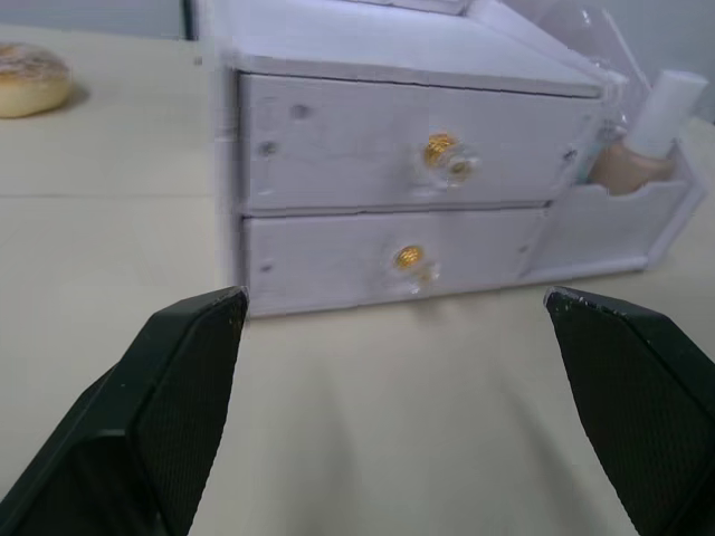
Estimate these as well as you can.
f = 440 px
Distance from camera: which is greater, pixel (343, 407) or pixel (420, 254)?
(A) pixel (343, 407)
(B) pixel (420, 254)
(B)
